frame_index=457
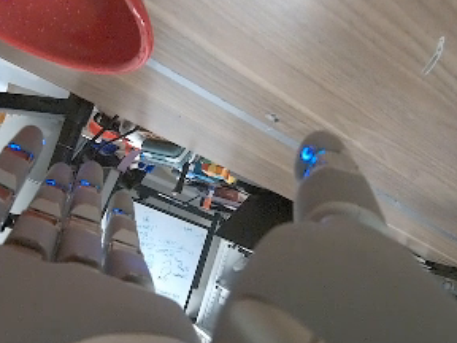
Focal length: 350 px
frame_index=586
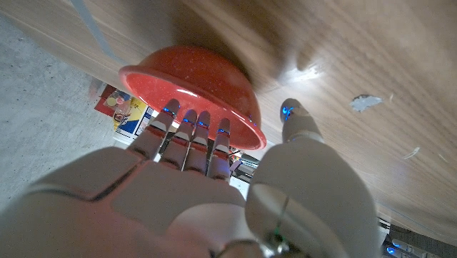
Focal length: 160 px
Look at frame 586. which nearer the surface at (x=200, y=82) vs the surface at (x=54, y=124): the surface at (x=200, y=82)
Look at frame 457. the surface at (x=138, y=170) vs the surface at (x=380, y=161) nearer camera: the surface at (x=380, y=161)
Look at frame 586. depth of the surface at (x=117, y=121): 0.784 meters
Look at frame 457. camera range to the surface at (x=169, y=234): 2.504 meters
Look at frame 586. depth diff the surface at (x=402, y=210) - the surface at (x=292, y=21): 0.323 meters
